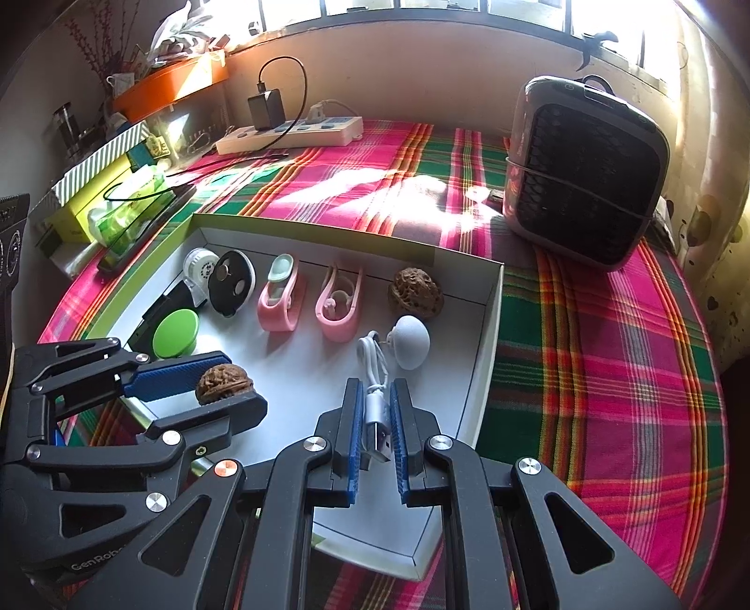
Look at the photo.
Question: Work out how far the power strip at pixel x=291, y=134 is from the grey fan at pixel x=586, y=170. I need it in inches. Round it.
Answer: 15 in

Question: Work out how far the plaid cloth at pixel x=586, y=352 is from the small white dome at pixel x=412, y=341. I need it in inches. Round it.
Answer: 5 in

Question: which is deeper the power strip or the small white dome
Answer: The power strip

